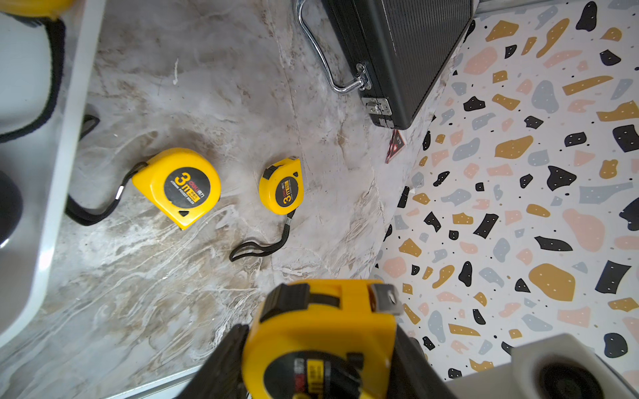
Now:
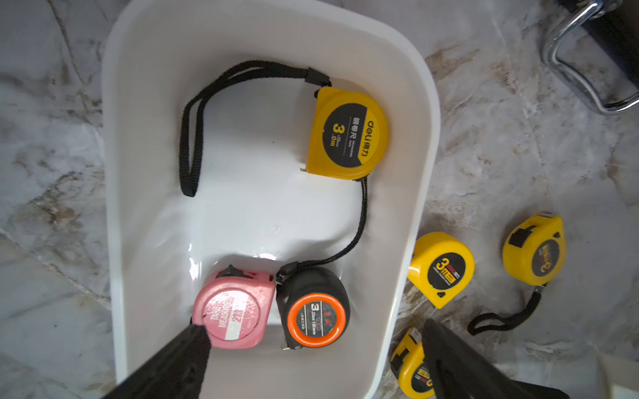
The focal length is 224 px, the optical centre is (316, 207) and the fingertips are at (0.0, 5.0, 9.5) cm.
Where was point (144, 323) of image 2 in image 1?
out of view
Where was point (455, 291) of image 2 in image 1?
[201, 211]
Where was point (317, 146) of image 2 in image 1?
out of view
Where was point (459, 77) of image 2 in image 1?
out of view
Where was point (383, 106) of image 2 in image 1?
out of view
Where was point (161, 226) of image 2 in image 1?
out of view
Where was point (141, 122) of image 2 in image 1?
out of view
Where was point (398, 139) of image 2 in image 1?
out of view
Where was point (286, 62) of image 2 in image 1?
out of view
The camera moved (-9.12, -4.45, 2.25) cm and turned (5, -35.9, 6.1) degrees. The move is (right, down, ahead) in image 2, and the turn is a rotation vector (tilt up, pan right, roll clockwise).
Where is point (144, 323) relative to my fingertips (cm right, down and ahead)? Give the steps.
In image 1: out of view, so can't triangulate
Estimated depth ≈ 13.6 cm
Right of the camera ≈ -10.4 cm
Down from the camera ≈ 6.5 cm
Offset = (right, down, depth) - fingertips = (-10.4, 6.5, 13.6) - (0.0, 5.0, 9.5) = (-10.4, 1.5, 4.1) cm
Between the fingers? no
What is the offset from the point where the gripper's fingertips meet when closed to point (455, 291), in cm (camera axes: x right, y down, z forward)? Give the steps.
In image 1: (201, 211)
Lens distortion: small
With the camera's turn undone = (201, 211) rotated by (-5, 35.9, -6.1) degrees = (352, 234)
Disparity in x = 352 - 455 = -103 px
Pixels from centre = 352 - 316 = 36 px
Depth = (focal length · move right - pixels from centre · move ahead) / disparity = (224 · (-9.12) - 36 · 2.25) / (-103) = (-2042.88 - 81) / (-103) = -2123.88 / (-103) = 20.6 cm
Right of the camera ≈ 12.9 cm
Down from the camera ≈ 7.2 cm
Offset = (right, down, depth) - fingertips = (12.9, 7.2, 20.6) - (0.0, 5.0, 9.5) = (12.9, 2.2, 11.1) cm
Between the fingers? no
